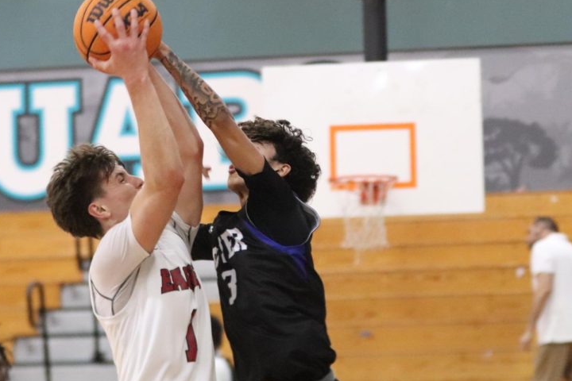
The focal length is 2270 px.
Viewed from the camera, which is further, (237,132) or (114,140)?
(114,140)

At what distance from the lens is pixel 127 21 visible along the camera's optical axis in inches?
269

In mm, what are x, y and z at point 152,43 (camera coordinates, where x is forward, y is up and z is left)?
(6929, 451, 410)

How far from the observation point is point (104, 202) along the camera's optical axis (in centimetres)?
697

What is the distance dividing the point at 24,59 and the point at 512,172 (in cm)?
500

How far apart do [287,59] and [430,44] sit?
1.41 metres

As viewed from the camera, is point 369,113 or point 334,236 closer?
point 369,113

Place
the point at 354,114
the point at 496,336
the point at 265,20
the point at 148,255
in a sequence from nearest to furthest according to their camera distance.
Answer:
the point at 148,255 → the point at 354,114 → the point at 496,336 → the point at 265,20

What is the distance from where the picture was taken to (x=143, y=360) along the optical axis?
672cm

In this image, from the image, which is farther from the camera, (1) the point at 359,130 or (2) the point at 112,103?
(2) the point at 112,103

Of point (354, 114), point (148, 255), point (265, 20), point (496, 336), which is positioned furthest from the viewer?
point (265, 20)

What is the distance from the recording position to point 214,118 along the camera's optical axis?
699 cm

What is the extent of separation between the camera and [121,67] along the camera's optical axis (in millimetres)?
6632

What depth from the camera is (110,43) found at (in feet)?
21.8

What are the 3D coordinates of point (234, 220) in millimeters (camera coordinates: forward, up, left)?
(7419, -98, 168)

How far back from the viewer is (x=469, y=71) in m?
14.2

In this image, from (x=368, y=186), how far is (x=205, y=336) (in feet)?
23.9

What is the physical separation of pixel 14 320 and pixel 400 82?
6.40 metres

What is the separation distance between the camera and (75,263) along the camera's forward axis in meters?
20.4

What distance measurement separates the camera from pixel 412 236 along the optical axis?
20246 millimetres

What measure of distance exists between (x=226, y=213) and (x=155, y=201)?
1.02 meters

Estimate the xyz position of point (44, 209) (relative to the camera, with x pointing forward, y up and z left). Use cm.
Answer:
(2233, -19, 238)

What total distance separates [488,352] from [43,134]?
6.45 meters
